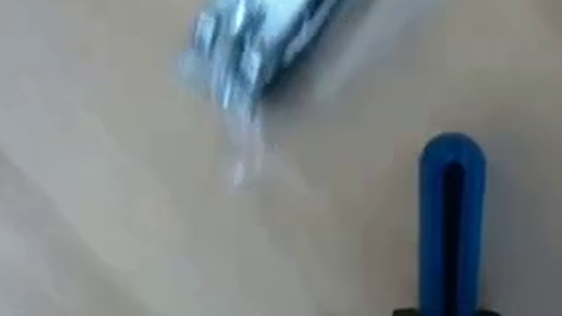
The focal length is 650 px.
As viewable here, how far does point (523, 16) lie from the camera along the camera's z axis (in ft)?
0.304

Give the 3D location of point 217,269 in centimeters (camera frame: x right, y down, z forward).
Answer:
(-1.1, 2.1, 12.2)

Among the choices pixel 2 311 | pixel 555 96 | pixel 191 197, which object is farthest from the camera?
pixel 2 311

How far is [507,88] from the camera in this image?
9.5cm

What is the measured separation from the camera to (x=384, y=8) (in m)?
0.100

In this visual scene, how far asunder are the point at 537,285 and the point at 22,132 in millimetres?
102

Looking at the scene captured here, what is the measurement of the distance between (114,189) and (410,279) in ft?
0.195

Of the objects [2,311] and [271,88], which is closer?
[271,88]

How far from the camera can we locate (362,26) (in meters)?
0.102

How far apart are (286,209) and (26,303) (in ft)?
0.217

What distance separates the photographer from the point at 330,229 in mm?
111

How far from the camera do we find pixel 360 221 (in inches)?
4.28

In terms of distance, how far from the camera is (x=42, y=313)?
143mm

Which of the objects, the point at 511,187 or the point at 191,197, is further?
the point at 191,197

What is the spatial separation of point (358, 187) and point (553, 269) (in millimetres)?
34

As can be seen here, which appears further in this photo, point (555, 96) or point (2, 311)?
point (2, 311)

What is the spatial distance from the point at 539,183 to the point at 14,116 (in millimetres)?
101

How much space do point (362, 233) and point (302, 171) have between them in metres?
0.015

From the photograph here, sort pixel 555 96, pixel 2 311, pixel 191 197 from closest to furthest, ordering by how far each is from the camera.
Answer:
pixel 555 96 < pixel 191 197 < pixel 2 311

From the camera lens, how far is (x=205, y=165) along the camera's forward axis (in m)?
0.120

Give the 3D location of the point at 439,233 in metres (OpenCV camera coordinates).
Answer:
(0.024, 0.011, 0.095)

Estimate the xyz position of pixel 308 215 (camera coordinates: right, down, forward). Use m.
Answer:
(0.005, 0.010, 0.112)

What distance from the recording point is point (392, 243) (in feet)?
0.350
